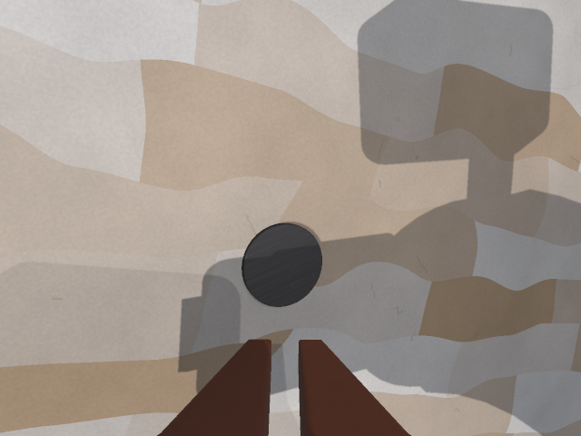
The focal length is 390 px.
From where the picture was taken, the coin at pixel 281,264 is about 112 mm away.
From where the picture was taken, point 368,58 is about 115 mm away.
From where the picture was taken, point 537,213 is about 155 mm away.
From where the picture was taken, point 336,206 is about 118 mm away.
From where the picture was taken, point 173,117 is about 96 mm away.
